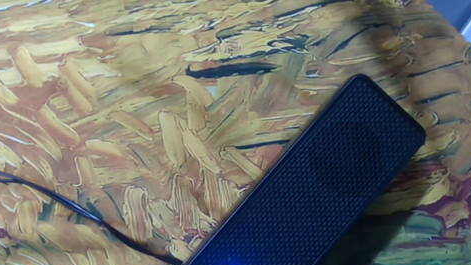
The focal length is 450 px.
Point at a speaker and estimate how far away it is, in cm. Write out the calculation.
Location: (339, 165)
Opposite edges: (256, 184), (328, 248)
Span in pixels = √((328 - 256)² + (248 - 184)²) = 96 px
Real span ≈ 5.7 cm
Depth = focal length · real span / span in pixels = 450 · 5.7 / 96 = 26.7 cm
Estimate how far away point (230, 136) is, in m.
0.319
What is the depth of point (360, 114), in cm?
26.5
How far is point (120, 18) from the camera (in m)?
0.321
